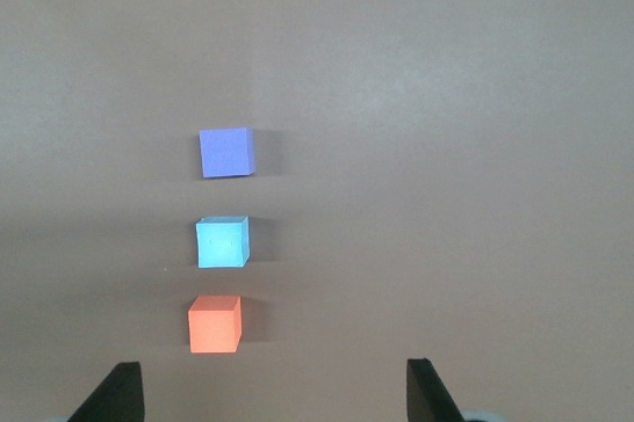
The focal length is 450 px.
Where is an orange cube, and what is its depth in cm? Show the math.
Pixel: (215, 318)
Edges: (214, 296), (214, 351)
Span in the image = 351 - 296 = 55 px
True span: about 7.7 cm
Distance = focal length * true span / span in the image = 450 * 7.7 / 55 = 63.0 cm
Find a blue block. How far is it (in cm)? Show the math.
Pixel: (223, 237)
Edges: (222, 217), (224, 267)
Span in the image = sqrt((224 - 222)^2 + (267 - 217)^2) = 50 px
True span: about 6.5 cm
Distance = focal length * true span / span in the image = 450 * 6.5 / 50 = 58.5 cm
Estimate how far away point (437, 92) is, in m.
0.613
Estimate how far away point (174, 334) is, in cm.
67.6
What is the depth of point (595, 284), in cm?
64.7
